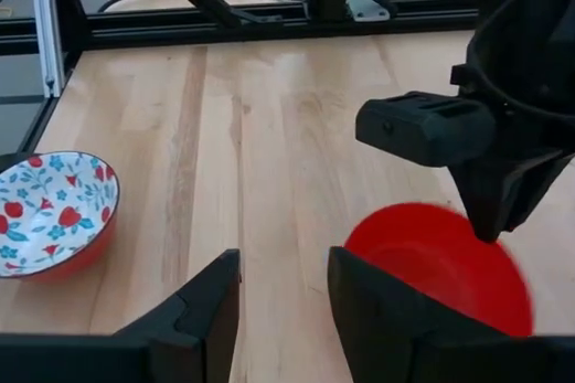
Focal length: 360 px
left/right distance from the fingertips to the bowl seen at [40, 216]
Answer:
Maybe 19.4 cm to the left.
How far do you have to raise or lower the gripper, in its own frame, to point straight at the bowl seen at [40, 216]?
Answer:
It's 6.8 cm down in the gripper's frame.
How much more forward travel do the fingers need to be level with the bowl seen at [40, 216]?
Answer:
Approximately 19.3 cm.
